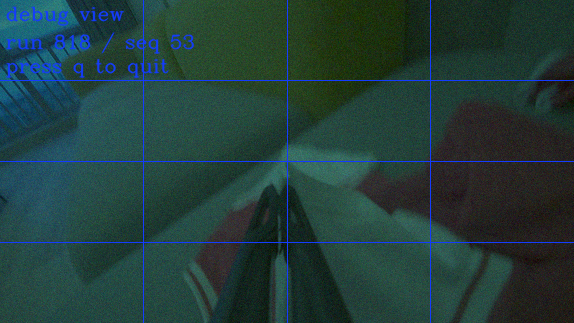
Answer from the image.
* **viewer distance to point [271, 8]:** 556 millimeters.
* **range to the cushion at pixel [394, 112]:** 339 millimeters.
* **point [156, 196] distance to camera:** 399 millimeters.
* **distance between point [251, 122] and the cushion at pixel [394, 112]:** 297 millimeters.
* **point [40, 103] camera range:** 2555 millimeters.
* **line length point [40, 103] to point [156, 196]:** 3489 millimeters.
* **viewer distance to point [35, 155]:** 2134 millimeters.
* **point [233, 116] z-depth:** 557 millimeters.
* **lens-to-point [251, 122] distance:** 527 millimeters.
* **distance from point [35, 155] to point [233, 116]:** 2820 millimeters.
